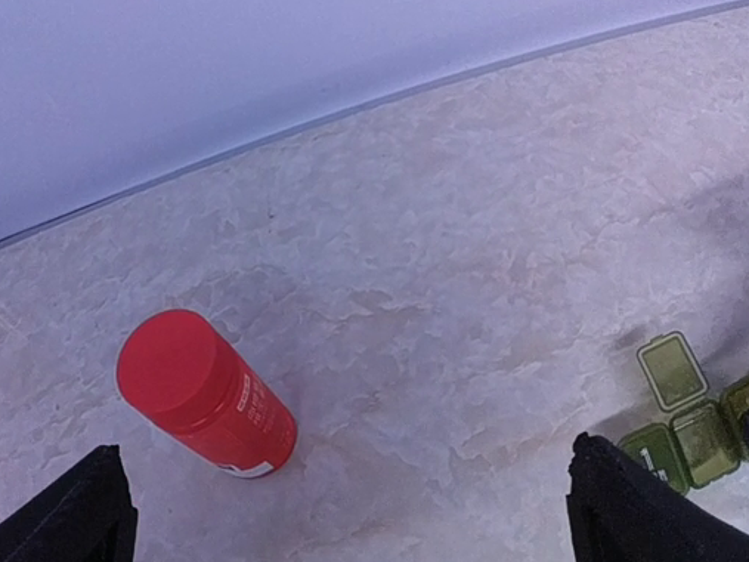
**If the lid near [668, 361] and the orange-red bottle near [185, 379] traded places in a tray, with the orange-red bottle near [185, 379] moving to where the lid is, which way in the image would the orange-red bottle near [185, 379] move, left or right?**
right

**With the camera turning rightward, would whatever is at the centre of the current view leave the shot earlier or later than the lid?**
earlier

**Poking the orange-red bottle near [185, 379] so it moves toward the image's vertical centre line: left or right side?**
left

